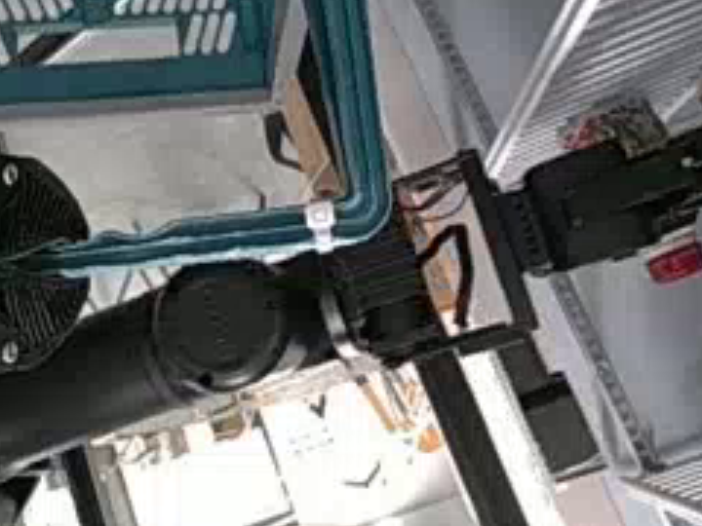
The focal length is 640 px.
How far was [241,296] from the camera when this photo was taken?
1.083 ft

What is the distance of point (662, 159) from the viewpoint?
1.435 ft

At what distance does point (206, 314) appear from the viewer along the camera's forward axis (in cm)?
32.5

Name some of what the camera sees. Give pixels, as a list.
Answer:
- handle (223, 232)

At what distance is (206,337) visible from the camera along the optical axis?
0.323 meters

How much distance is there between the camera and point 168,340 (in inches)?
12.67

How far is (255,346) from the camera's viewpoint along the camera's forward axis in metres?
0.328

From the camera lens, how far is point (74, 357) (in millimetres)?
334
